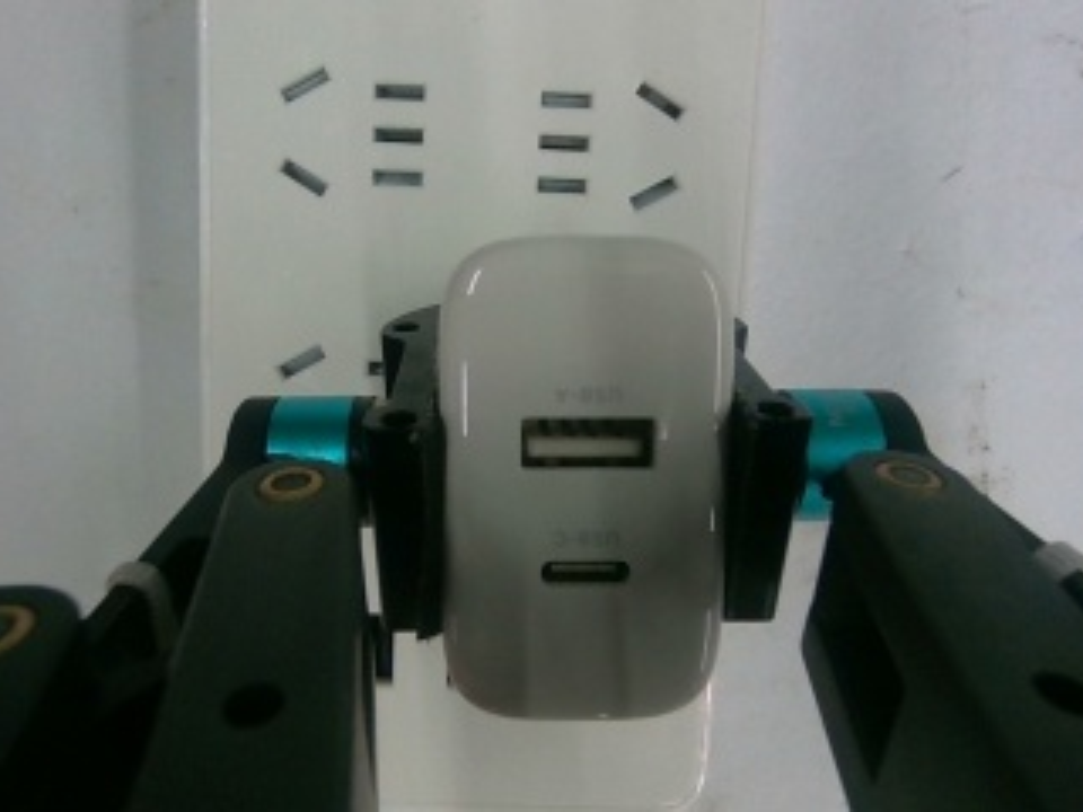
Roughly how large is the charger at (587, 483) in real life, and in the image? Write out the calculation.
Real span: about 5.9 cm
Edge pixels: (587, 238), (587, 715)
Apparent span = 715 - 238 = 477 px
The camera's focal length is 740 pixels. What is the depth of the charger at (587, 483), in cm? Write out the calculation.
Depth = focal length * real span / apparent span = 740 * 5.9 / 477 = 9.2 cm
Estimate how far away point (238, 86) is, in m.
0.110
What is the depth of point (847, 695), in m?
0.073
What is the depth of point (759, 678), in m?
0.152
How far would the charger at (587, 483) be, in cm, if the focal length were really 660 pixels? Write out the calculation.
Depth = focal length * real span / apparent span = 660 * 5.9 / 477 = 8.2 cm
